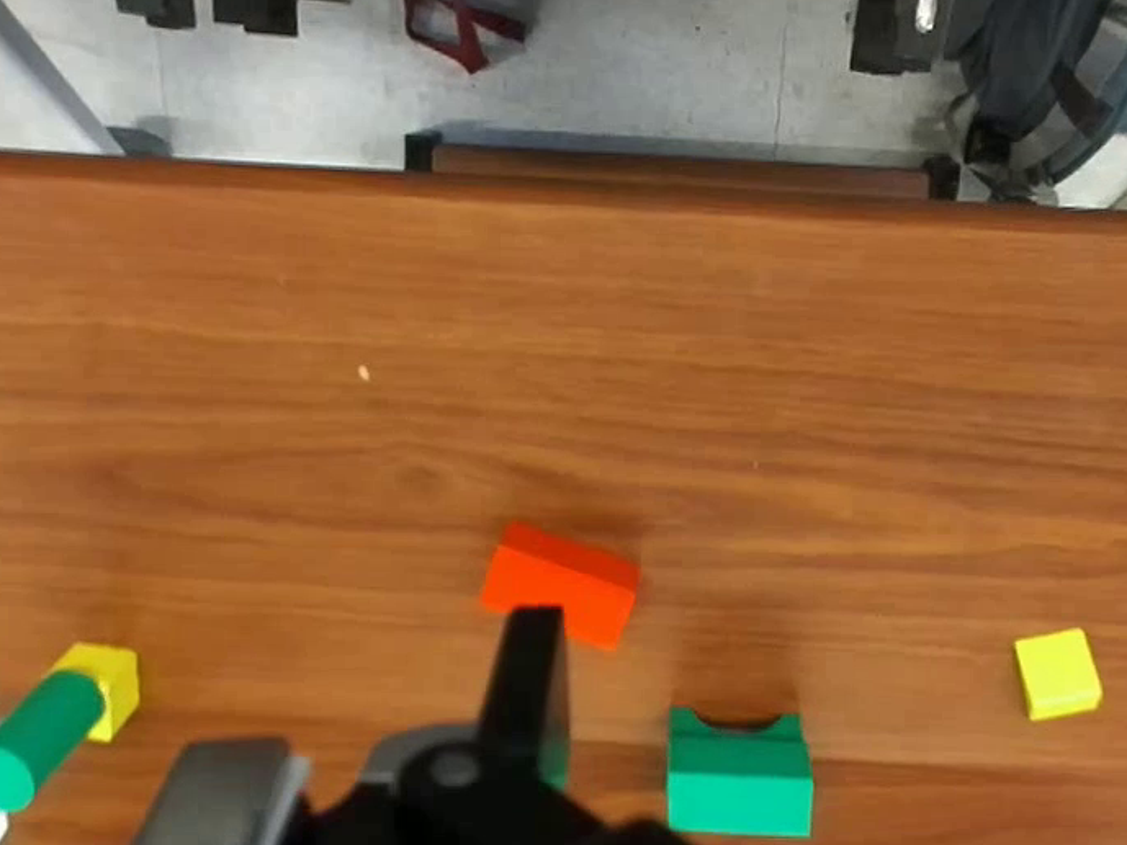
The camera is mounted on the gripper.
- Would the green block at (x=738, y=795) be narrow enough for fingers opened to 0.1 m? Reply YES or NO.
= YES
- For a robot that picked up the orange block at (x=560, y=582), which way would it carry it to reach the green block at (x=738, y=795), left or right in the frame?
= right
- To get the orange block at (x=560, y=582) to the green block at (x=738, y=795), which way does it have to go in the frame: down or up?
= down
